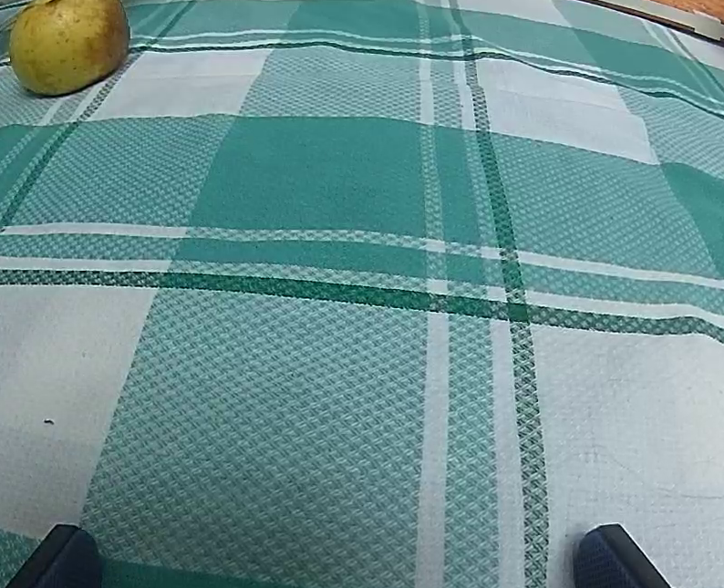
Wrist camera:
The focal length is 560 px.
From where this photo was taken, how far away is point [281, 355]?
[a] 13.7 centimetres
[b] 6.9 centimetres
a
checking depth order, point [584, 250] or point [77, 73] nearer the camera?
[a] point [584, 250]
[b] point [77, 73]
a
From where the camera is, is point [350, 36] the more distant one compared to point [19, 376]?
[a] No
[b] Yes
b
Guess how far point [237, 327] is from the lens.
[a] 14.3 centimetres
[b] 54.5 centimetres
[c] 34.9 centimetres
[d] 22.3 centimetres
a
